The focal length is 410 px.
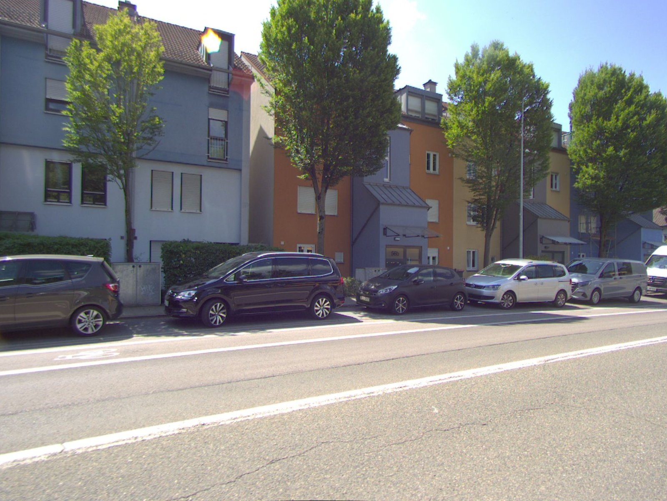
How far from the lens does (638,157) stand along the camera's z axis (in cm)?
2441

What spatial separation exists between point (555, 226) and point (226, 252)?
21.1 m

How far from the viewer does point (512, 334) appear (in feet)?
26.6

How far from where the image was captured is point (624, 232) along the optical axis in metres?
30.7

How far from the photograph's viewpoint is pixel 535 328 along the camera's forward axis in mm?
8766

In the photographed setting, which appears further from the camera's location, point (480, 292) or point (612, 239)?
point (612, 239)

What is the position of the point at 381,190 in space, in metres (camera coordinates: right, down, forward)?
(2.33, -2.79, 20.08)

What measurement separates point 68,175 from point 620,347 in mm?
16731

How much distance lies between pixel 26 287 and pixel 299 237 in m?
13.0

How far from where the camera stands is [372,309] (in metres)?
12.6

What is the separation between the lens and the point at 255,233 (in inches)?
835

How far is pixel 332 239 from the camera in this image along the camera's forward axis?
2084 cm

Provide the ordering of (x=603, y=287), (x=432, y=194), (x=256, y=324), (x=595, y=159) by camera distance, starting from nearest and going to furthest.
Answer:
(x=256, y=324) → (x=603, y=287) → (x=432, y=194) → (x=595, y=159)

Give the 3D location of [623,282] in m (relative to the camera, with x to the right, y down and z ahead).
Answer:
(13.00, 1.38, 18.77)

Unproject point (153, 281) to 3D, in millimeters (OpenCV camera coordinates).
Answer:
(-5499, 908, 12388)

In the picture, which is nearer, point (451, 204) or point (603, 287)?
point (603, 287)

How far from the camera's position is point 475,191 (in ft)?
84.6

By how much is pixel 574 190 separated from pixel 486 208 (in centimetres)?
1055

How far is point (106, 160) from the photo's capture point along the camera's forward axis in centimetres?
1237

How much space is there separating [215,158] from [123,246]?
16.3 feet

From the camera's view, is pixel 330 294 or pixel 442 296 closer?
pixel 330 294

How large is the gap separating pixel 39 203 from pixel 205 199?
19.0ft

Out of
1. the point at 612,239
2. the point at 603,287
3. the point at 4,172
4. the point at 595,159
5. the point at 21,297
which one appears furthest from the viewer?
the point at 612,239
